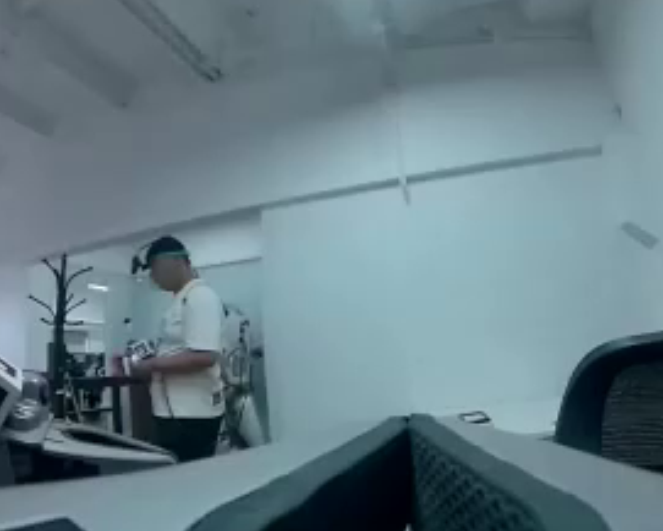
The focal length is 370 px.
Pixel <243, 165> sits 2789 mm from the camera.
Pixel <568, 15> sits 1891 mm from the camera.
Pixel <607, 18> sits 1581 mm from the camera.
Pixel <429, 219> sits 2196 mm from the camera.
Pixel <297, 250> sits 2533 mm from the camera.
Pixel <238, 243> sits 3826 mm from the camera.
